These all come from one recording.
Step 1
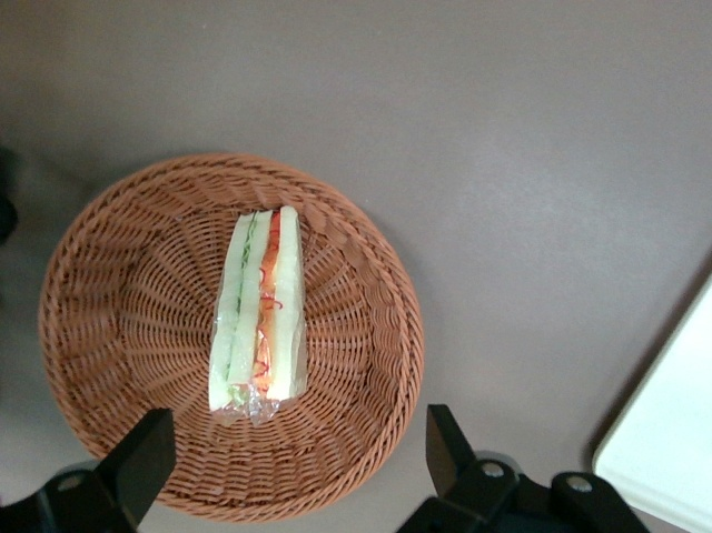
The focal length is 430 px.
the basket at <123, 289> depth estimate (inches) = 14.0
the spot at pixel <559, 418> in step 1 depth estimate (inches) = 14.9
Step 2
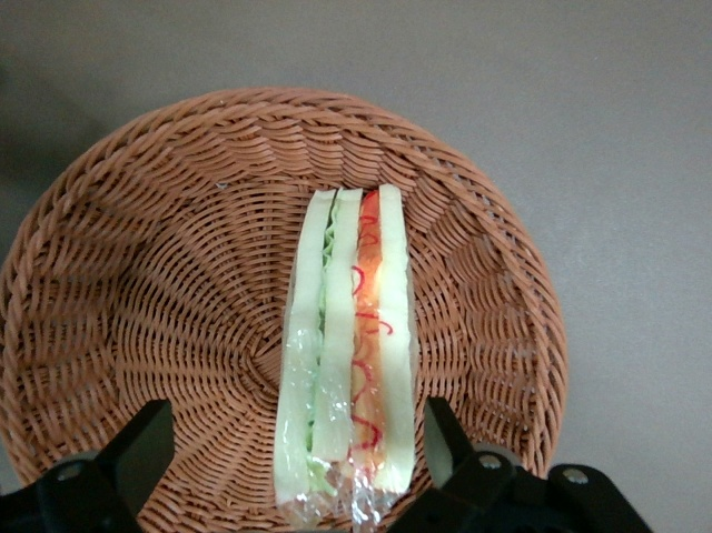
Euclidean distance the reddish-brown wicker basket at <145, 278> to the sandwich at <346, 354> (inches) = 5.9
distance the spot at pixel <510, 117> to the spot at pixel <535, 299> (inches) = 4.4
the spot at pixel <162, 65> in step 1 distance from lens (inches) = 13.2
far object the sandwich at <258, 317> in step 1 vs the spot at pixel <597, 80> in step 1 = spot at pixel <597, 80> in step 1
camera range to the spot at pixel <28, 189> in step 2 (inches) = 10.1
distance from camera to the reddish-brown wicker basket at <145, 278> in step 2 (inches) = 9.8
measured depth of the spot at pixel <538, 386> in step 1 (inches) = 14.7
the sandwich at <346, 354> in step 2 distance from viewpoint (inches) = 6.4
